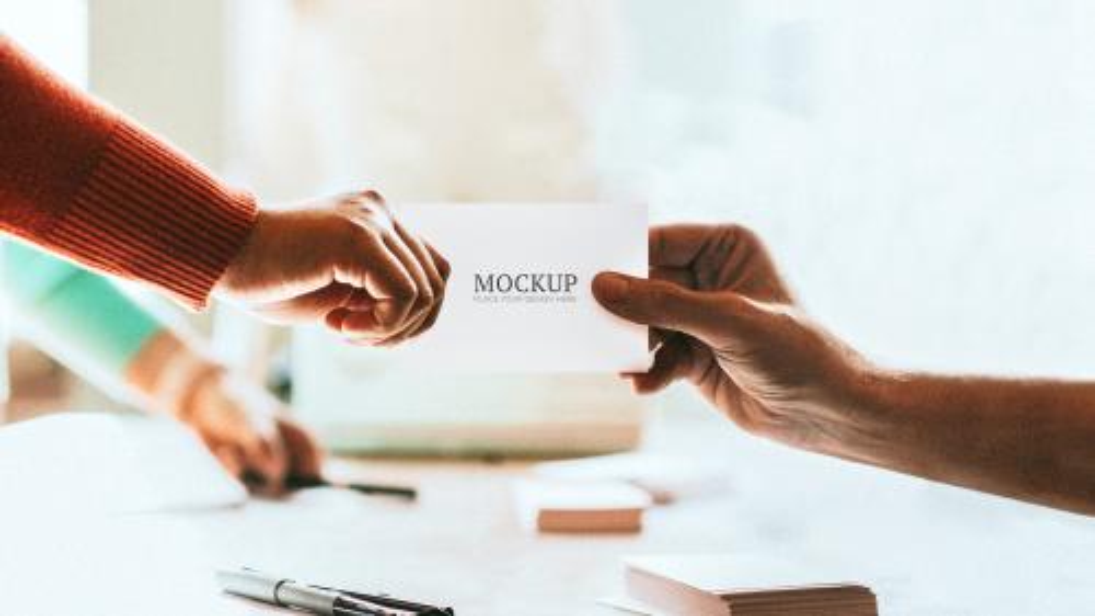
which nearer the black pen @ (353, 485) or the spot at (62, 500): The spot at (62, 500).
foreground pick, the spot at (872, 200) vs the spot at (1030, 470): The spot at (1030, 470).
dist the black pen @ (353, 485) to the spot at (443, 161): 9.8 inches.
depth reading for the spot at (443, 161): 49.5 inches.
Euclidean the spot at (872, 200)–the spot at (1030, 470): 17.3 inches.
